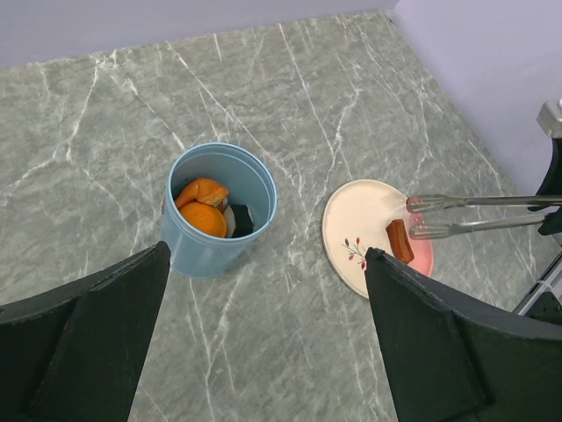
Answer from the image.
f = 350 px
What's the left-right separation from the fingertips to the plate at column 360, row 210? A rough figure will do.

14 centimetres right, approximately.

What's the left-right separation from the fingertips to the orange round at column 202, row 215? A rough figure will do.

8 centimetres left, approximately.

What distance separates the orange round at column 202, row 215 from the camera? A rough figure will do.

37 centimetres, roughly.

